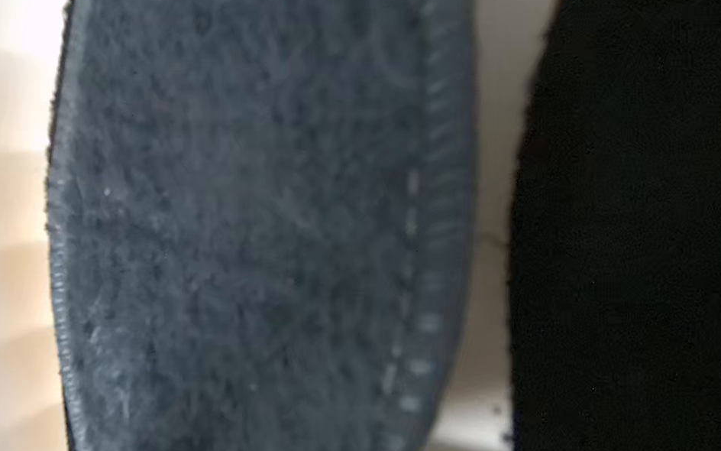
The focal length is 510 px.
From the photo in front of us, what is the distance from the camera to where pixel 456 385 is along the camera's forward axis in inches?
3.46

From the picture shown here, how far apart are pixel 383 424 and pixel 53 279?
7.6cm

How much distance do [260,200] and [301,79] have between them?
1.6 centimetres

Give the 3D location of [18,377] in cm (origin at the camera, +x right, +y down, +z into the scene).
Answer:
(-8.8, 3.7, 11.3)

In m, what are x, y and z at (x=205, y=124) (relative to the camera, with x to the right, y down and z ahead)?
(-0.023, -0.014, 0.076)

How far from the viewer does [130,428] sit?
8.9 cm

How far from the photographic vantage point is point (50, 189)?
0.320 feet

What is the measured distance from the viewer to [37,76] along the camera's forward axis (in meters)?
0.112

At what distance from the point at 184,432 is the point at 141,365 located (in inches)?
0.55

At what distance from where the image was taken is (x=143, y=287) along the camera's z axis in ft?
0.278

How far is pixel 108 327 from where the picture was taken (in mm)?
90

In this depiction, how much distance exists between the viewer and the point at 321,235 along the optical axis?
0.070m

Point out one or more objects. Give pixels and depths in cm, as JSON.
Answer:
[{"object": "boxed grey insole", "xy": [250, 231], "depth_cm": 7.4}]

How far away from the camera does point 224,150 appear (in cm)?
7.5
